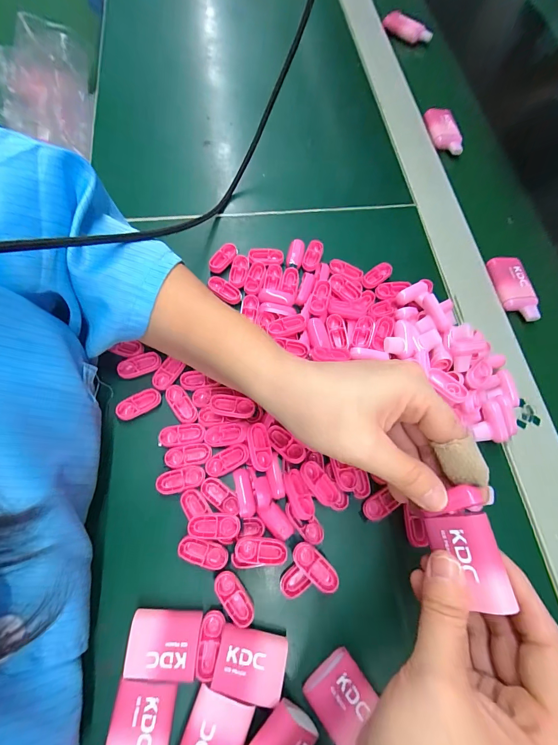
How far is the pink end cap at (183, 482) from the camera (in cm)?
23.9
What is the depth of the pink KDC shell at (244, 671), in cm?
20.1
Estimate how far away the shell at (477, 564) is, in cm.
16.7
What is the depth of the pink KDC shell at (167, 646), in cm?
20.2
